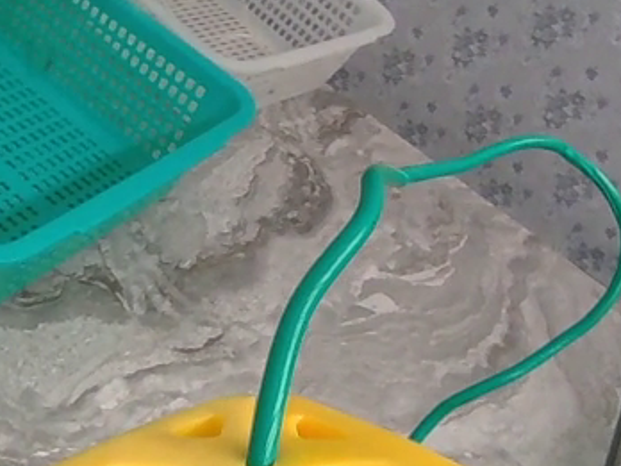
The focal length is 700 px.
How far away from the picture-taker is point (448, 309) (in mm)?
607

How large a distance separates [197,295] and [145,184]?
12.0cm

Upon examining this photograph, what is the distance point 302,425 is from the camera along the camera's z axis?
0.277 ft

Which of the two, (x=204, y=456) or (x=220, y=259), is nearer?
(x=204, y=456)

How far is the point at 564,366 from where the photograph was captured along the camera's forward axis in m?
0.617

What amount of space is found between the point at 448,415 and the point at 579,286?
0.248m

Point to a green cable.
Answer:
(306, 316)

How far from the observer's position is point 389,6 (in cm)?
77.6

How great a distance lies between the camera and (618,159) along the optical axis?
0.731m

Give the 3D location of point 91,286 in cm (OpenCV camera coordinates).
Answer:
(-15.1, 3.7, 47.7)

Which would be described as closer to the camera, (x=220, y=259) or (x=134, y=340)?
(x=134, y=340)

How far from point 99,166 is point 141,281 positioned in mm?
112

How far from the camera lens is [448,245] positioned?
0.667 metres

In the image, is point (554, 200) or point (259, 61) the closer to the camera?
point (259, 61)

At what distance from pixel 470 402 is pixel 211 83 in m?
0.305

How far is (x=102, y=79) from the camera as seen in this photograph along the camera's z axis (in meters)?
0.564

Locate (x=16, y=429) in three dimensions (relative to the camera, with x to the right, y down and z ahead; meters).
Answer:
(-0.167, 0.111, 0.393)

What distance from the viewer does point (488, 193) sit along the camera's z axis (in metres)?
0.819
